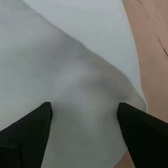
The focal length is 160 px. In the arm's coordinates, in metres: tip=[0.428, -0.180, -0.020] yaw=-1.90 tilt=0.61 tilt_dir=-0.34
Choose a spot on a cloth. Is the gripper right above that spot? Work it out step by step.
Cloth: pixel (7, 64)
Where the gripper would land: (84, 108)
Gap right in the image: about -0.050 m
Gap up in the image: about 0.027 m
Image right, in the arm's axes = (cos(yaw), sin(yaw)) = (cos(-1.90), sin(-1.90)) = (-0.323, -0.946)
Image up, in the arm's axes = (-sin(yaw), cos(yaw)) = (0.946, -0.323)
Move = gap right * image right + gap up * image up = -0.050 * (-0.323, -0.946) + 0.027 * (0.946, -0.323) = (0.042, 0.039) m
Goal = tip + move = (0.428, -0.180) + (0.042, 0.039) = (0.470, -0.141) m
Length of the move = sqrt(0.042^2 + 0.039^2) = 0.057 m
Lined up (within 0.02 m)? 0.057 >= 0.02, so no
